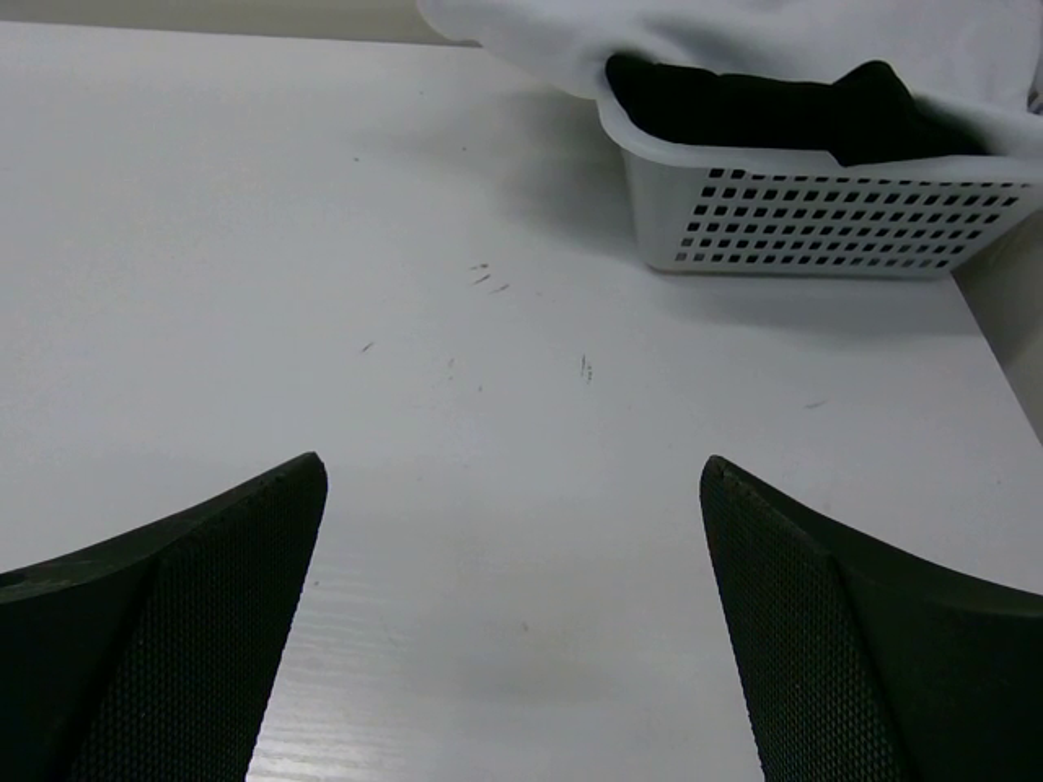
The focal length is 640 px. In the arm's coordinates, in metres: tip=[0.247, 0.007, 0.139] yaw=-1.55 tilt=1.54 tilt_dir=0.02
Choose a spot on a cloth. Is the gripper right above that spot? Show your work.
Cloth: pixel (864, 118)
Spot straight below the gripper: (520, 639)
Error right in the picture ~ 0.146 m
Error up in the picture ~ 0.182 m
Picture right, in the arm's axes = (cos(yaw), sin(yaw)) = (cos(-1.55), sin(-1.55)) = (0.021, -1.000)
Picture up, in the arm's axes = (-sin(yaw), cos(yaw)) = (1.000, 0.021)
Move = error right * picture right + error up * picture up = 0.146 * (0.021, -1.000) + 0.182 * (1.000, 0.021) = (0.185, -0.142) m
Target = tip + move = (0.247, 0.007) + (0.185, -0.142) = (0.432, -0.135) m
Distance to move = sqrt(0.185**2 + (-0.142)**2) = 0.233 m
Lined up (within 0.02 m)? 0.233 >= 0.02, so no
